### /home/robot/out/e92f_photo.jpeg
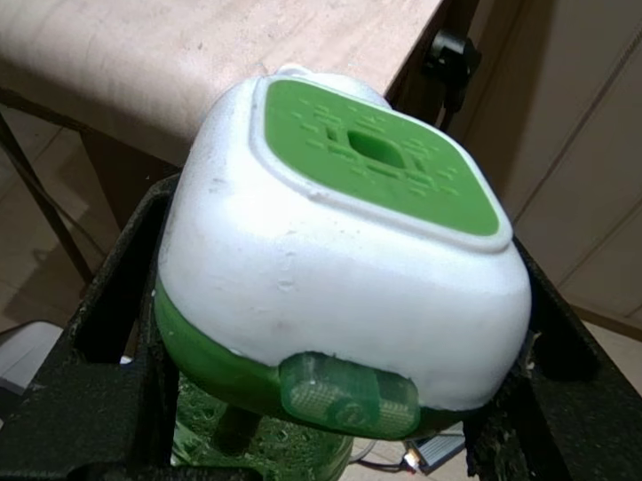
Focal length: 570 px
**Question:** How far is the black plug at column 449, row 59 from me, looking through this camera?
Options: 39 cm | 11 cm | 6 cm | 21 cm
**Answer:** 39 cm

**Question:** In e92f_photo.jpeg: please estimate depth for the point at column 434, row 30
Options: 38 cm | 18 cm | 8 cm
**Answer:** 38 cm

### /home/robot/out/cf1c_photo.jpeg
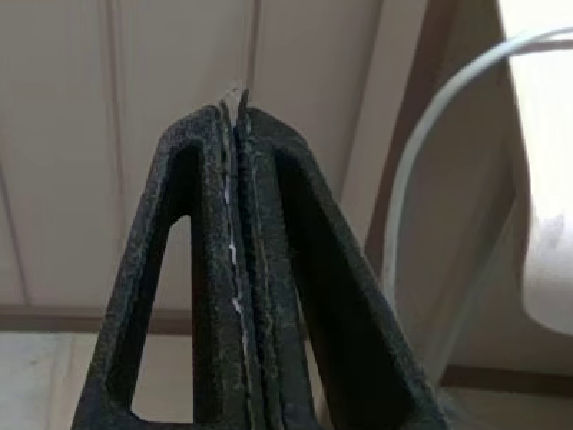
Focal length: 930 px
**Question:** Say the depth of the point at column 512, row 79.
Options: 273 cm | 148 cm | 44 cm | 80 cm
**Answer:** 44 cm

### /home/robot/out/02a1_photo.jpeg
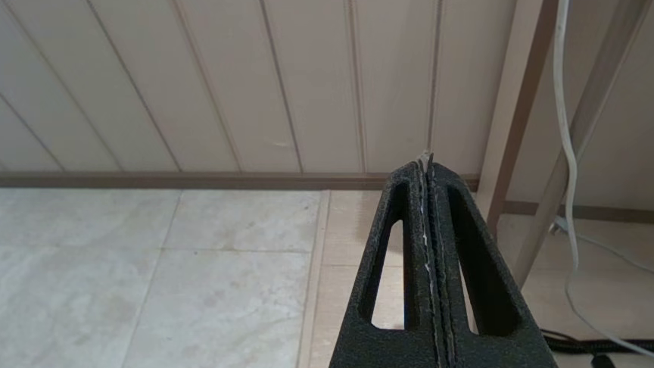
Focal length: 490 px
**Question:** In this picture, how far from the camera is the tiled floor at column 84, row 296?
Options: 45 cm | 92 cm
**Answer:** 92 cm

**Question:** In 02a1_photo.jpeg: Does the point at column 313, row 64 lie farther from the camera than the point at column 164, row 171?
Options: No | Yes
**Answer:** No

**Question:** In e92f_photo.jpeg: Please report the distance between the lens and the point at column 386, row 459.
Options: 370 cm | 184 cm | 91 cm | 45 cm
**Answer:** 91 cm

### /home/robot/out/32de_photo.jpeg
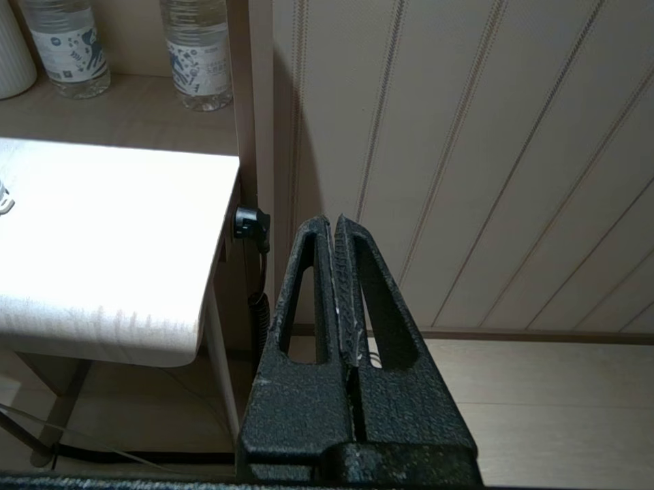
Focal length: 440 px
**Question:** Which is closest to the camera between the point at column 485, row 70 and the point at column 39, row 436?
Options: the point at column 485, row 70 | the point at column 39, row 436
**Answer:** the point at column 485, row 70

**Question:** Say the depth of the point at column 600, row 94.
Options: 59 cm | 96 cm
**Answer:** 59 cm

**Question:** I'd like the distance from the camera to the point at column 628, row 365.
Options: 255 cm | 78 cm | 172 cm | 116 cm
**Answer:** 116 cm

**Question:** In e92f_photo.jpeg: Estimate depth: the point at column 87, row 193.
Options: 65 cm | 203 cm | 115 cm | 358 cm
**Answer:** 115 cm

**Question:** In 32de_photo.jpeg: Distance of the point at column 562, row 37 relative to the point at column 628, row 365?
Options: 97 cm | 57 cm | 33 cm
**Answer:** 97 cm

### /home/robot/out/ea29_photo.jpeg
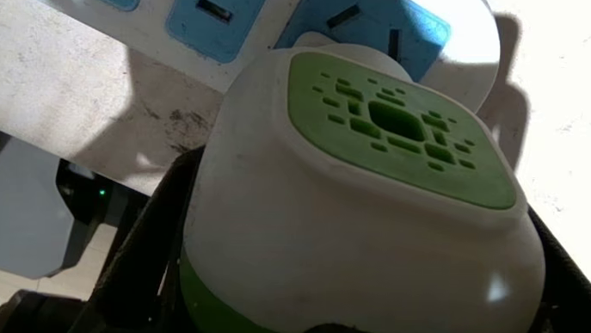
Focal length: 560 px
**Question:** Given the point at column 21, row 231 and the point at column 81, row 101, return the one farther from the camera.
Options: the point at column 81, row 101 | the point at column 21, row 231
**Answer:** the point at column 21, row 231

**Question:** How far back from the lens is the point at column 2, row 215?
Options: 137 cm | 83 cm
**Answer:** 83 cm

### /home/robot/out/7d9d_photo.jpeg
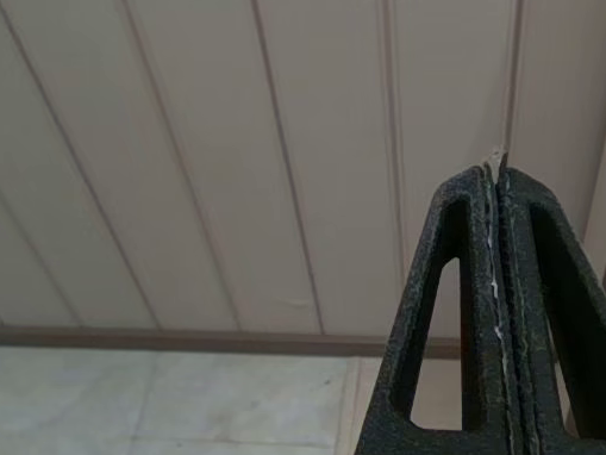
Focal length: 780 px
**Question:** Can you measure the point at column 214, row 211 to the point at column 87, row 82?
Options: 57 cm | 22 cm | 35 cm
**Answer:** 22 cm

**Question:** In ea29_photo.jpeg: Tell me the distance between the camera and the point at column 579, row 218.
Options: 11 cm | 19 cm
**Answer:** 19 cm

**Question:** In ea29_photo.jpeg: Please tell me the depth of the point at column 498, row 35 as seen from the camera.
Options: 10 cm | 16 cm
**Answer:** 16 cm

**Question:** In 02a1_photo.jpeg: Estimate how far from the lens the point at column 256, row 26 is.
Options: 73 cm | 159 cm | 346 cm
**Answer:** 73 cm

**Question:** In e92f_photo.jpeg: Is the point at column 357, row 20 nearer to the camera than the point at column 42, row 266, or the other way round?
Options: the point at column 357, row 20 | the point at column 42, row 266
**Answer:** the point at column 357, row 20

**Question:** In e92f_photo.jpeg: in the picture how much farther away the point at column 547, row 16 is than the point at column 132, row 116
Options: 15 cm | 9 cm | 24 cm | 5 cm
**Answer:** 24 cm

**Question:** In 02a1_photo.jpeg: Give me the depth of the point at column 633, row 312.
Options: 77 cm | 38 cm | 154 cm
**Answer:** 77 cm

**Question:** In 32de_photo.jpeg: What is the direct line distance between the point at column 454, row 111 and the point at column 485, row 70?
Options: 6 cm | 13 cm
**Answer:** 6 cm

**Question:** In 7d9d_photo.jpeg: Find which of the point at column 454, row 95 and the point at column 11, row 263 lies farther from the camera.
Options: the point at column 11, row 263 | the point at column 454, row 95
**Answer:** the point at column 11, row 263

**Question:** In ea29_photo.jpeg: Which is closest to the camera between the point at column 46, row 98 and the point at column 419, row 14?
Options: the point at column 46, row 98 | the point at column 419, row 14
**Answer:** the point at column 419, row 14

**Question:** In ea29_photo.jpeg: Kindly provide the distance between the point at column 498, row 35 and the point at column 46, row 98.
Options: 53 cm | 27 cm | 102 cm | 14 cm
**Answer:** 14 cm

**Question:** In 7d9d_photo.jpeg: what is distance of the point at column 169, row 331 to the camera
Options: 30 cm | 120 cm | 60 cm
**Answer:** 120 cm

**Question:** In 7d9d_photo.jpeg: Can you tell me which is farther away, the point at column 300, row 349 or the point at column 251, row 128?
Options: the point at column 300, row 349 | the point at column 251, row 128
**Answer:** the point at column 300, row 349

